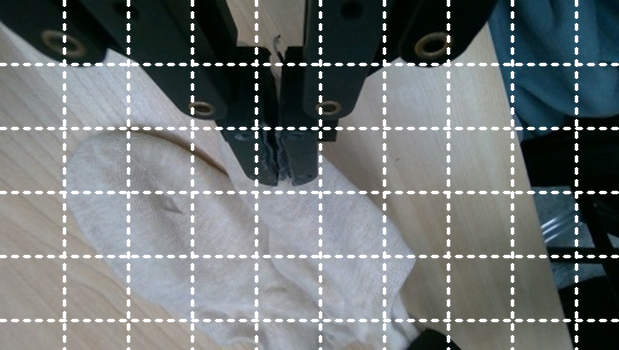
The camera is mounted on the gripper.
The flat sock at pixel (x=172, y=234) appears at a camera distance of 168 mm.
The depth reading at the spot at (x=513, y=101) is 255 mm.
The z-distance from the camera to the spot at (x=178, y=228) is 167 mm.
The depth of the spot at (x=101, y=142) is 146 mm.
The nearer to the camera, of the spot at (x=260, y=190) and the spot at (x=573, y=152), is the spot at (x=260, y=190).
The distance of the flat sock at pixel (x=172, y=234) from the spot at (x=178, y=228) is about 5 mm.
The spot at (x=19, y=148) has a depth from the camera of 140 mm.
